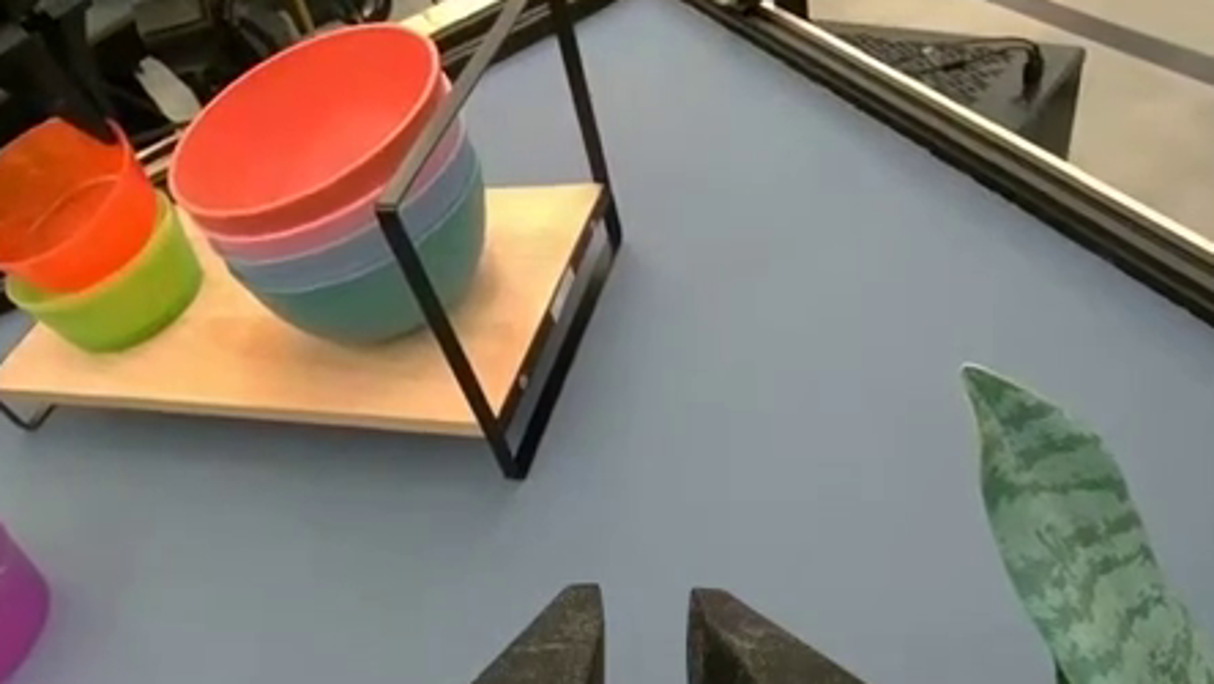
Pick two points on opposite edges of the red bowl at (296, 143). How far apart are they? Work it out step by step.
Real span ≈ 14.2 cm
Opposite edges: (178, 202), (438, 62)
Span in pixels = sqrt((438 - 178)^2 + (202 - 62)^2) = 295 px
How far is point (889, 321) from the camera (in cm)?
46.8
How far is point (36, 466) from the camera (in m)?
0.603
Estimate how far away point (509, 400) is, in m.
0.452
